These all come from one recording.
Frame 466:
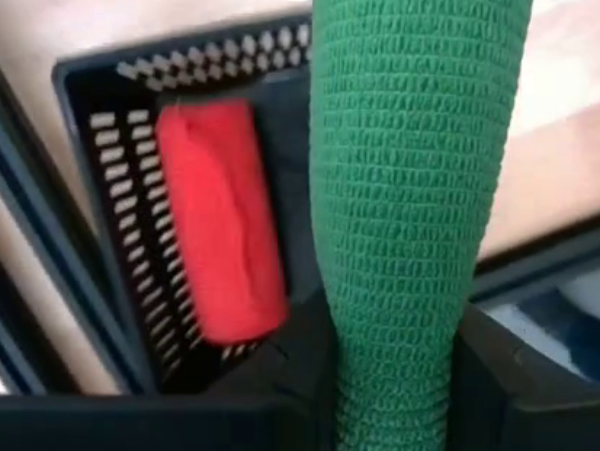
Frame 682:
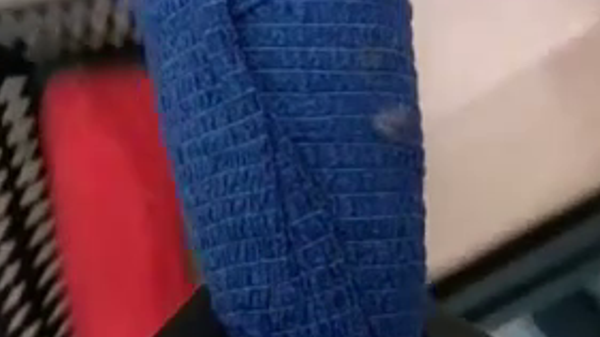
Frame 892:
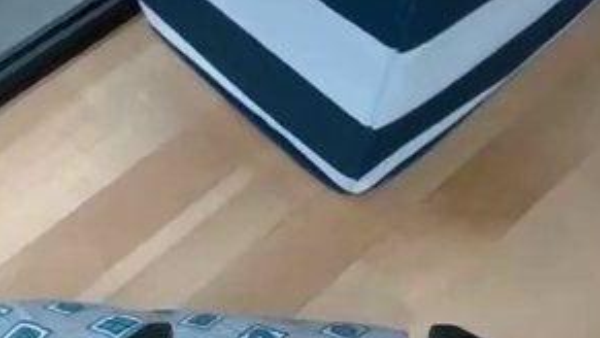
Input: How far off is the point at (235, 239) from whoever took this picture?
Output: Approximately 39.7cm.
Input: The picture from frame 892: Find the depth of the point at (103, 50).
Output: Around 47.1cm.
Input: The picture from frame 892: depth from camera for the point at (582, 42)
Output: Around 48.6cm.
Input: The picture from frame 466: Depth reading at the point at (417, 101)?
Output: It's about 6.5cm away.
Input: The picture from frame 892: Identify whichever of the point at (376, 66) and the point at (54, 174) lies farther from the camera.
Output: The point at (54, 174) is farther.
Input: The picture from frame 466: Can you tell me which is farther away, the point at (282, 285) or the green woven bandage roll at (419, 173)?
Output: That's the point at (282, 285).
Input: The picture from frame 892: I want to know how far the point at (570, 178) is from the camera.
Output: Roughly 42.8cm.
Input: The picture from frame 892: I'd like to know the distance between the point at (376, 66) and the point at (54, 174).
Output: Somewhere around 23.2cm.
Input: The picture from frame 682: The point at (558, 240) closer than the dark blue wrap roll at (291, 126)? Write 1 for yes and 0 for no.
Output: 0
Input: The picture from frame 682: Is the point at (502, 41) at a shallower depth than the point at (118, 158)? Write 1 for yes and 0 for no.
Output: 0
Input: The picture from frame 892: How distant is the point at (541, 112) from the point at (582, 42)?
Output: Looks like 7.0cm.
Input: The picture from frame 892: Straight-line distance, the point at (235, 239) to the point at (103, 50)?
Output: Somewhere around 17.7cm.
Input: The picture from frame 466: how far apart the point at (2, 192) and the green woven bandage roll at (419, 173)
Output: About 22.9cm.
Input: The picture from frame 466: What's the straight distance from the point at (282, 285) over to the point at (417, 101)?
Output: Straight line: 17.3cm.
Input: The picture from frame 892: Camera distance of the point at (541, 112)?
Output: Maybe 45.3cm.
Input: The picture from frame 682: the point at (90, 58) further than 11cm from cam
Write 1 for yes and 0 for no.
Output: 1
